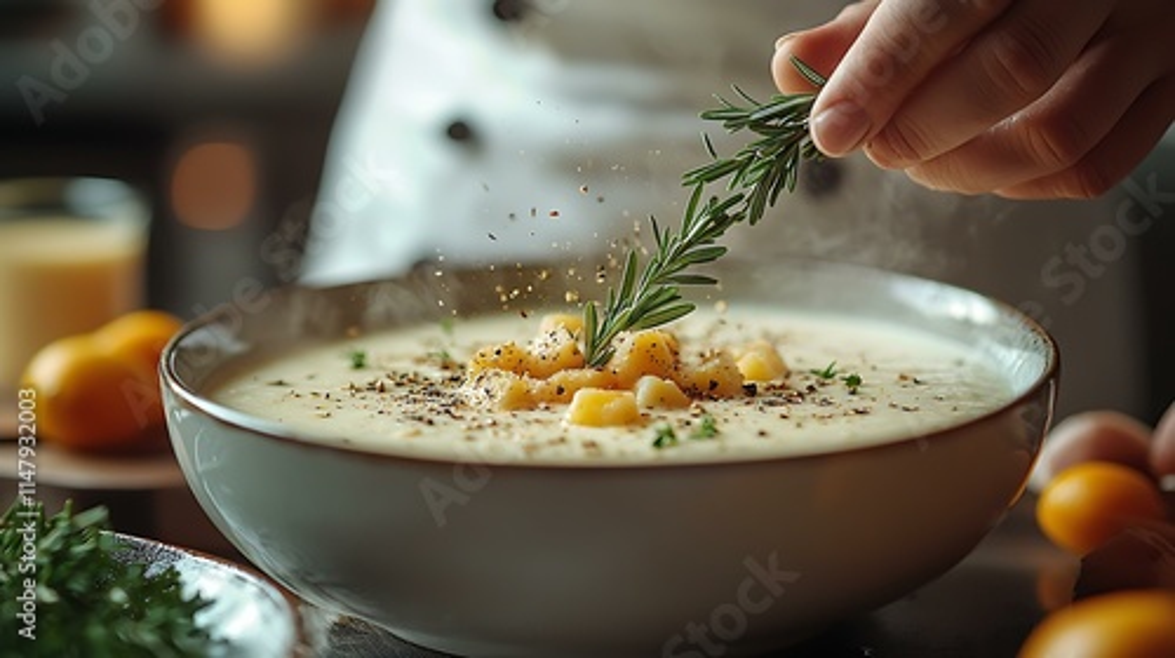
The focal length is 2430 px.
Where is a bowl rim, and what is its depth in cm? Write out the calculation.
Pixel: (729, 461)
Edges: (165, 398), (1053, 391)
Apparent span = sqrt((1053 - 165)^2 + (398 - 391)^2) = 888 px
Real span ≈ 20.0 cm
Depth = focal length * real span / apparent span = 2430 * 20.0 / 888 = 54.7 cm
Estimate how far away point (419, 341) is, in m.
0.697
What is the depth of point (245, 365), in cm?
66.1
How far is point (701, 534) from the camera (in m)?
0.525
